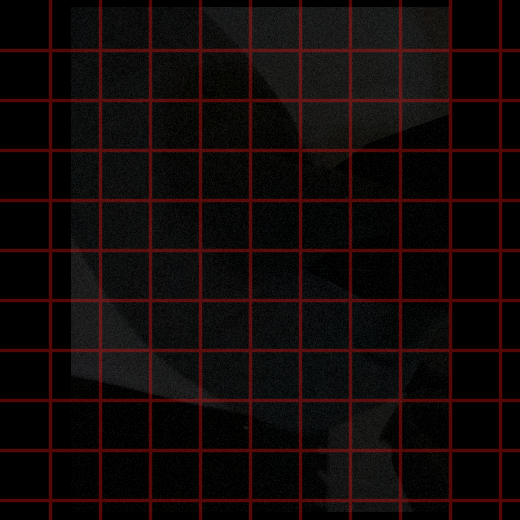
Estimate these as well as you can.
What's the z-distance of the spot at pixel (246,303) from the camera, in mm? Roughly 115 mm.
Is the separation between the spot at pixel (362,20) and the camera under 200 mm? Nope.
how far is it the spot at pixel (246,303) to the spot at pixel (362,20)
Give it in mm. Roughly 310 mm.
